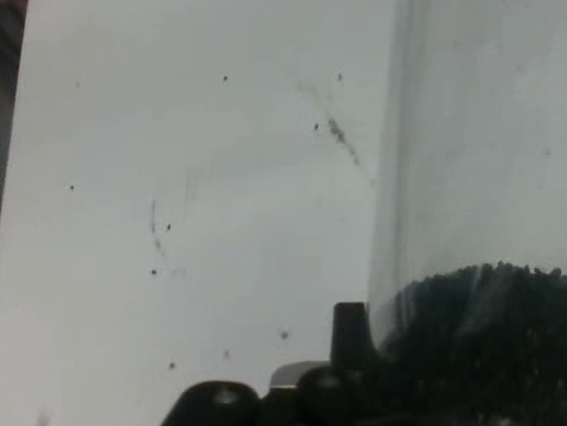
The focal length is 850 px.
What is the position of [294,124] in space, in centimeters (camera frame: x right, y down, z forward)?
(0.6, -5.1, 48.8)

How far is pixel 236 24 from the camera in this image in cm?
54.8

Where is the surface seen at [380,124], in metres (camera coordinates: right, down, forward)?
(0.053, -0.049, 0.466)

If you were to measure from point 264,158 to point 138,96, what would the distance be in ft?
0.360

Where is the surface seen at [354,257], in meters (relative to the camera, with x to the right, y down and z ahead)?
(0.036, 0.022, 0.428)

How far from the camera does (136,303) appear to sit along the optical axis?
463 mm

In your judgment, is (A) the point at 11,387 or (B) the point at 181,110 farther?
(B) the point at 181,110

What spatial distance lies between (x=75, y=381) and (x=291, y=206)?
142 millimetres

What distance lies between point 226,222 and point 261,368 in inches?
3.58

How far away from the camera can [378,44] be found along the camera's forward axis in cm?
49.6

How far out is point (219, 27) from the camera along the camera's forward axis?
553 mm

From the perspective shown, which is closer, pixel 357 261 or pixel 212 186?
pixel 357 261

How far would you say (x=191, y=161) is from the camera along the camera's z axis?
502 millimetres

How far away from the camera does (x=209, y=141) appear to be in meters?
0.504

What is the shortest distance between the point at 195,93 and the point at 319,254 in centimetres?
15.1

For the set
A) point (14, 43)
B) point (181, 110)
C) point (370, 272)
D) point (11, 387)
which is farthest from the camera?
point (14, 43)

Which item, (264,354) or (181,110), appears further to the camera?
(181,110)

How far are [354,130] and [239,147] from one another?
7.0 centimetres

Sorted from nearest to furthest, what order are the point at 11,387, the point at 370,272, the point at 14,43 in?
the point at 370,272, the point at 11,387, the point at 14,43

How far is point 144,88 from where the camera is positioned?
548 mm

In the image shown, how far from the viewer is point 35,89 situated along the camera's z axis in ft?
1.912

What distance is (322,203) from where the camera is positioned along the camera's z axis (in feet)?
1.484

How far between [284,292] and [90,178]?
159 millimetres
